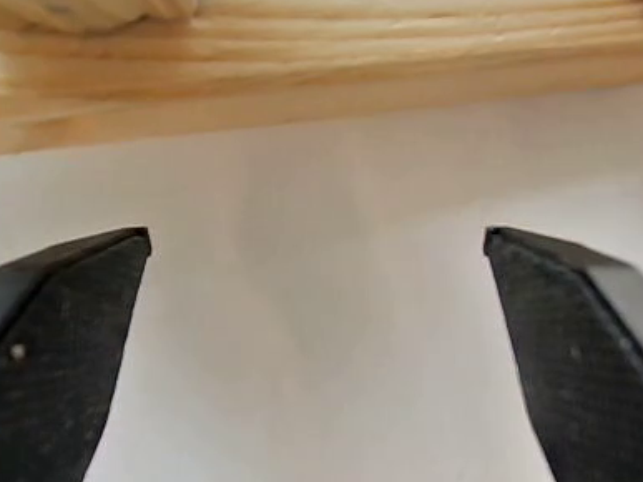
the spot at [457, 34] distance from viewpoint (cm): 10.1
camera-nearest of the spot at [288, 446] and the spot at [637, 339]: spot at [637, 339]
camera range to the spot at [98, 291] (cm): 8.3
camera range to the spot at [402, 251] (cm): 12.6
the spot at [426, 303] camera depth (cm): 12.4
